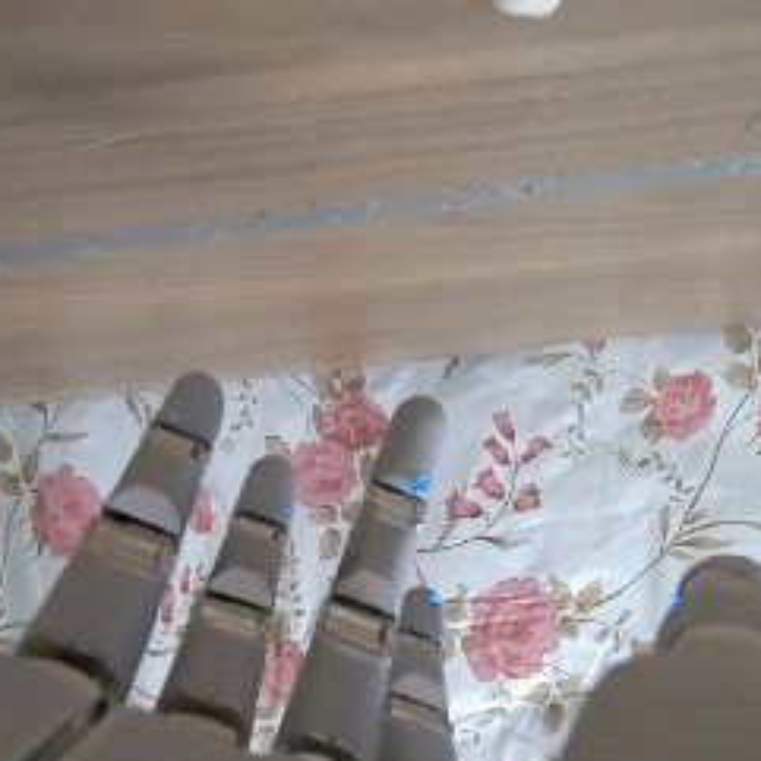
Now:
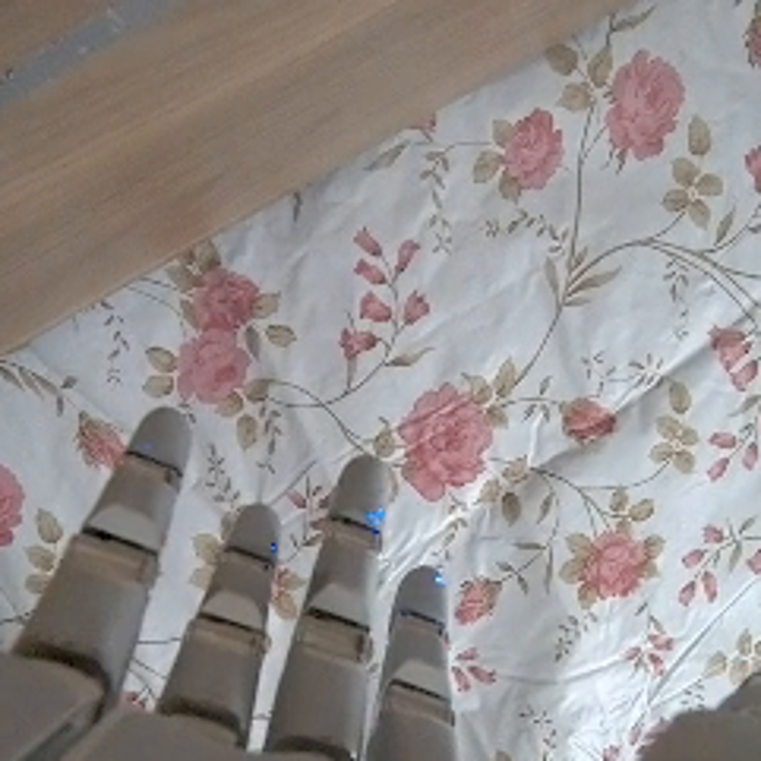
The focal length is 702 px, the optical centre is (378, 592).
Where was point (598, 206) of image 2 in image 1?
[728, 477]
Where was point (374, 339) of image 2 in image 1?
[479, 511]
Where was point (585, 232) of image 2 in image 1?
[709, 494]
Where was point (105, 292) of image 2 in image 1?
[251, 374]
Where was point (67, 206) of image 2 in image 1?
[255, 312]
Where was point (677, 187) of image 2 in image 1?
out of view
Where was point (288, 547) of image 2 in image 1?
hidden
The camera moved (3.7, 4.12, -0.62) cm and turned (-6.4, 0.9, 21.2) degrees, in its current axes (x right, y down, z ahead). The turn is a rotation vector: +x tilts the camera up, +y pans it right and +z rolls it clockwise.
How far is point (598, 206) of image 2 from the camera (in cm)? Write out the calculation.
Same point in image 1: (728, 477)
Lens distortion: small, but non-square pixels can throw off triangulation
Estimated depth ≈ 54.8 cm
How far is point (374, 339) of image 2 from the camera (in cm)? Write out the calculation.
Same point in image 1: (479, 511)
Lens distortion: small, but non-square pixels can throw off triangulation
Estimated depth ≈ 56.0 cm
